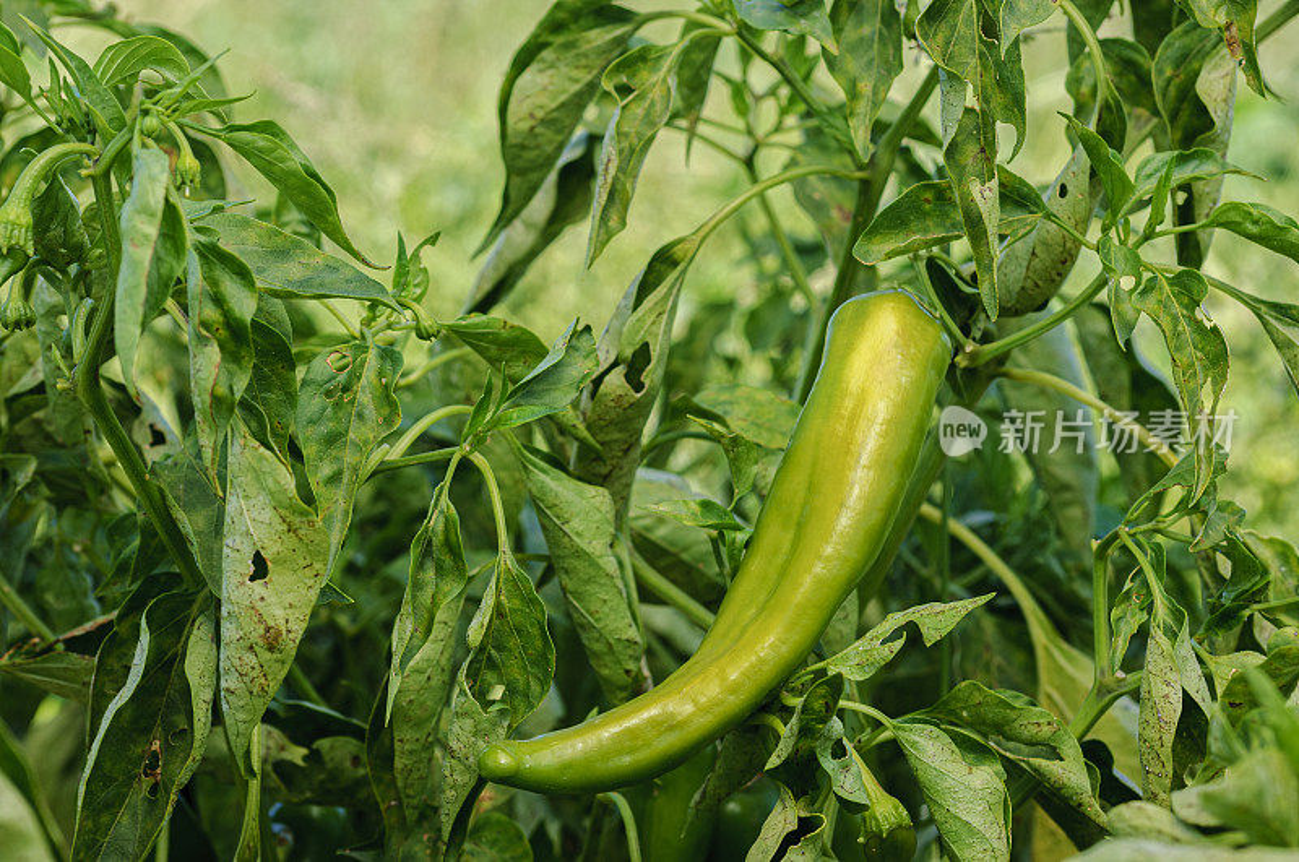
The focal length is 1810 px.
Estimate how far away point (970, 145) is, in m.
0.46
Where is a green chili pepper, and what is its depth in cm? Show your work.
Position in the image: (776, 564)
Edges: (606, 788), (937, 325)
Size in pixels = sqrt((937 - 606)^2 + (788 - 325)^2) = 569 px
True size: about 15.0 cm
Depth = focal length * true size / size in pixels = 1810 * 15.0 / 569 = 47.7 cm
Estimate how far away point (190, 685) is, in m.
0.47
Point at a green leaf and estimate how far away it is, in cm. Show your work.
Position in the image: (263, 585)
Edges: (250, 773), (270, 452)
Size in pixels = sqrt((270 - 250)^2 + (773 - 452)^2) = 322 px
True size: about 7.7 cm
Depth = focal length * true size / size in pixels = 1810 * 7.7 / 322 = 43.3 cm
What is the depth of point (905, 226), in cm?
48.3
